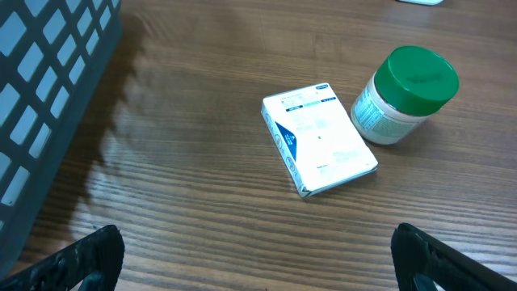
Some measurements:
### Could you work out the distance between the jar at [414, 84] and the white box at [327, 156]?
3.8 in.

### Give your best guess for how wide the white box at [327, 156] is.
3.2 in.

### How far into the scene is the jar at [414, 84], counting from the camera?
8.9 in.

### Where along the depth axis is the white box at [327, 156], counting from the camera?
9.9 in.

